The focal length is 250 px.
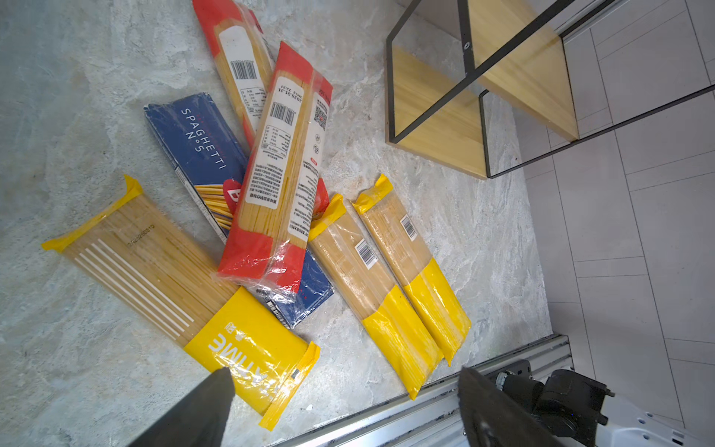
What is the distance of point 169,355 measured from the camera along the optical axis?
0.25 m

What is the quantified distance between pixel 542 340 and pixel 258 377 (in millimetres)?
669

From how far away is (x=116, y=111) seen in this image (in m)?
0.26

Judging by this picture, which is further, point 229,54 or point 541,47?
point 541,47

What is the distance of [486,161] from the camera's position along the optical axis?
0.58 meters

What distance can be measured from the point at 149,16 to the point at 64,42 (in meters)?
0.09

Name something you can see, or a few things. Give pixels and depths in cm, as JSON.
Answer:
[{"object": "yellow PASTATIME pack", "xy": [217, 310], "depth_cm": 25.7}]

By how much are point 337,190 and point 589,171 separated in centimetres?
70.5

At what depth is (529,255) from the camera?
624 millimetres

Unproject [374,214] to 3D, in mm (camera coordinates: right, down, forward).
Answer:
(39, -27, 385)

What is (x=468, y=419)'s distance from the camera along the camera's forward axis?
88mm

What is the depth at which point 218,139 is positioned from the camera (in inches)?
11.10

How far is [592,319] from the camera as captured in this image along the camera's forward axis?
2.016 feet

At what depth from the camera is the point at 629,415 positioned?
342 millimetres

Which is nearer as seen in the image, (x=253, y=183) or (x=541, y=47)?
(x=253, y=183)

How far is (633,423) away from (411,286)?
0.33m

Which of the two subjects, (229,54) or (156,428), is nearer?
(156,428)

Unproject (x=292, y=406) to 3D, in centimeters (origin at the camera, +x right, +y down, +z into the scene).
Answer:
(-6.7, 19.6, 30.1)
